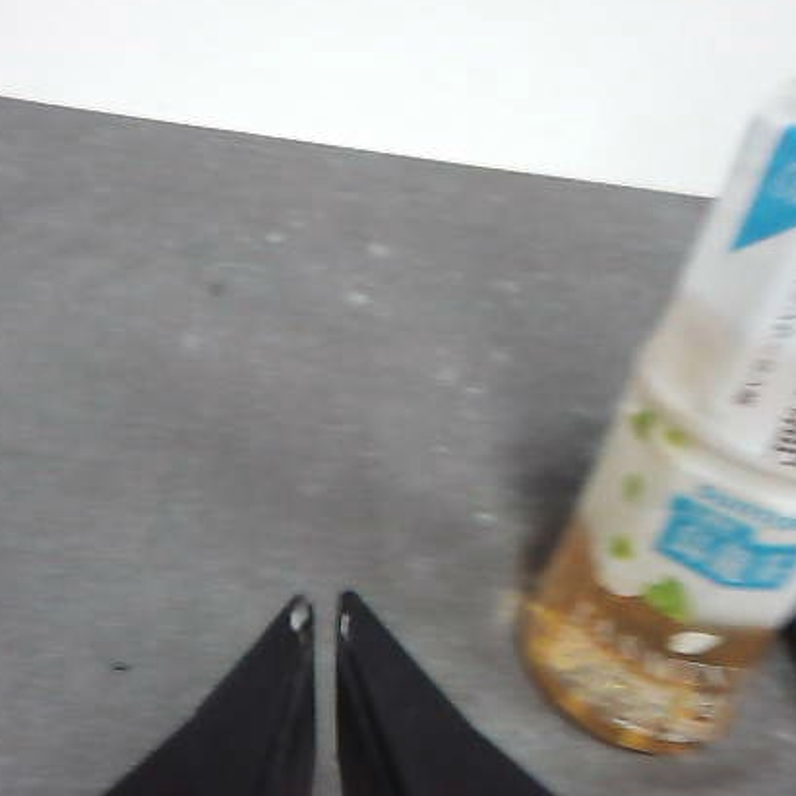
**What forward distance along the tool axis separates the fingertips from the pale bottle near (746, 427) in cm? Use a full sentence.**
Only counting the approach direction, the pale bottle near (746, 427) is forward of the fingertip plane by 7.9 cm.

**Measure the sideways offset of the pale bottle near (746, 427) from the jaws. Report lengths in cm. Use a full sentence.**
The left/right displacement of the pale bottle near (746, 427) relative to the tool tip is 9.3 cm right.

